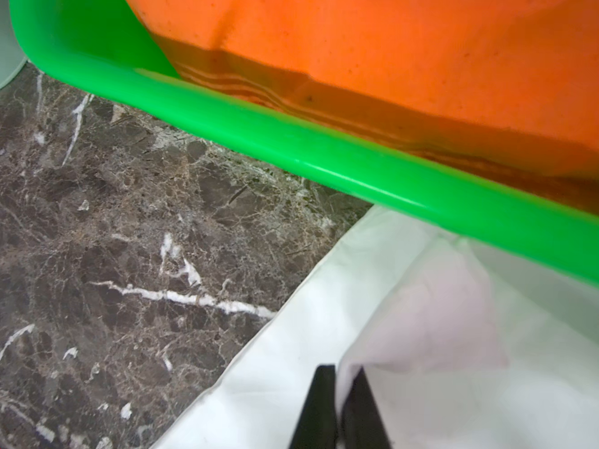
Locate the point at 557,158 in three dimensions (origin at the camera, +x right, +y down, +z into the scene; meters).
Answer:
(0.105, -0.025, 0.110)

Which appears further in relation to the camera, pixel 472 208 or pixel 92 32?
pixel 92 32

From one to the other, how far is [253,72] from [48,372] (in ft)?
0.83

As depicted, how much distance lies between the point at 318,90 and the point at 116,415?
0.24 metres

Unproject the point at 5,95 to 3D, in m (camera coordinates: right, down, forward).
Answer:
(-0.273, -0.115, 0.314)

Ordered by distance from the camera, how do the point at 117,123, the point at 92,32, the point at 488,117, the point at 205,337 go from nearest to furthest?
the point at 488,117 → the point at 92,32 → the point at 205,337 → the point at 117,123

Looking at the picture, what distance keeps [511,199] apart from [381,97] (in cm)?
6.7

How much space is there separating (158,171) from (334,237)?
14.7cm

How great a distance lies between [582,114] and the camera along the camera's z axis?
0.320ft

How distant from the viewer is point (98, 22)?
0.17 m

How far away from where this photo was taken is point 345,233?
7.48 inches

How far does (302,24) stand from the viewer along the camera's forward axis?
13.0cm

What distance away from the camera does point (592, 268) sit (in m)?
0.07

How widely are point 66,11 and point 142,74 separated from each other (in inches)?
3.12

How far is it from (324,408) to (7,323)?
0.30 metres

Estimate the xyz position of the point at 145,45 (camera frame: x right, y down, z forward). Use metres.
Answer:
(-0.094, -0.104, 0.195)

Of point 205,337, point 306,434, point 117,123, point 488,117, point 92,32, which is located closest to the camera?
point 306,434

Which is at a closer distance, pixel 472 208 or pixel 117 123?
pixel 472 208

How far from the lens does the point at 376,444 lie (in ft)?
0.22

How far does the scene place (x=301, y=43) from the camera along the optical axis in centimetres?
13.3

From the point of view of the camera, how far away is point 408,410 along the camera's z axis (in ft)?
0.53

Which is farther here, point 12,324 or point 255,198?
point 12,324

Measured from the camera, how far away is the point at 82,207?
264mm
